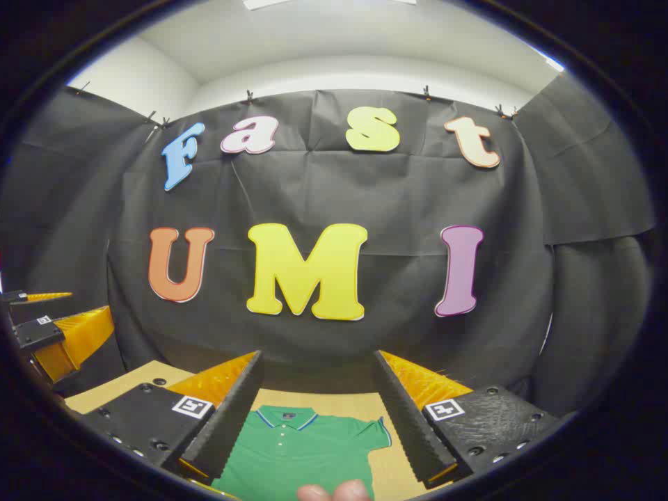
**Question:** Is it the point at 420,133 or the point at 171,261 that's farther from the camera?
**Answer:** the point at 420,133

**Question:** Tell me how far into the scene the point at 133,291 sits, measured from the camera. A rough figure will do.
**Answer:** 23 inches

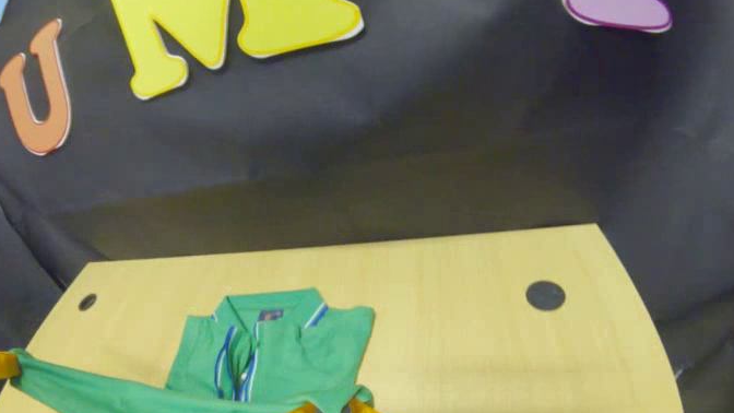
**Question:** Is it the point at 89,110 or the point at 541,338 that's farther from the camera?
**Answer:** the point at 89,110

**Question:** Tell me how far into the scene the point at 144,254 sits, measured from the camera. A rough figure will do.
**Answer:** 24 inches

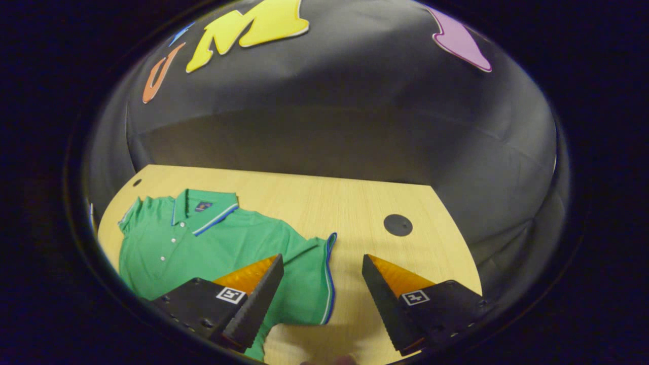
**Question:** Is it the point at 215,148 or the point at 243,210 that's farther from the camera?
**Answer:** the point at 215,148

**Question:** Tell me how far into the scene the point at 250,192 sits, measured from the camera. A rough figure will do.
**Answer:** 12 inches

